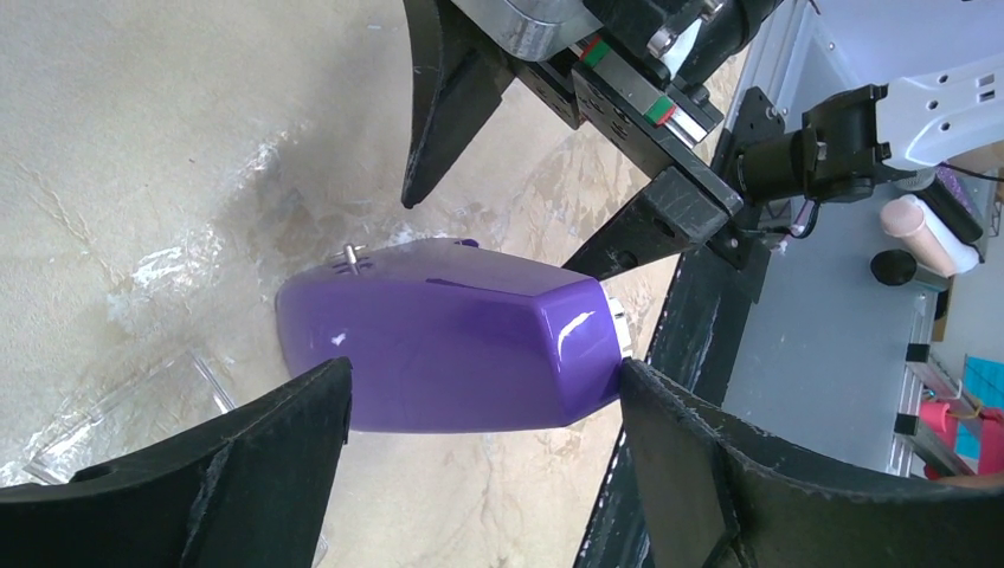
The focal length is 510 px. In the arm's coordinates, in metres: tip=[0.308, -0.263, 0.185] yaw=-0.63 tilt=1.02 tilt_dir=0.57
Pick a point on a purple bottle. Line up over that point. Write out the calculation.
Purple bottle: at (478, 334)
Spot straight below the gripper: (463, 368)
Gap right in the image ~ 0.001 m
Gap up in the image ~ 0.011 m
Image right, in the arm's axes = (cos(yaw), sin(yaw)) = (cos(-0.63), sin(-0.63)) = (0.808, -0.589)
Image up, in the arm's axes = (-sin(yaw), cos(yaw)) = (0.589, 0.808)
Move = gap right * image right + gap up * image up = 0.001 * (0.808, -0.589) + 0.011 * (0.589, 0.808) = (0.007, 0.008) m
New position = tip + move = (0.308, -0.263) + (0.007, 0.008) = (0.315, -0.255) m
Length of the move = sqrt(0.007**2 + 0.008**2) = 0.011 m
Lined up before moving (within 0.02 m)? 0.011 < 0.02, so yes
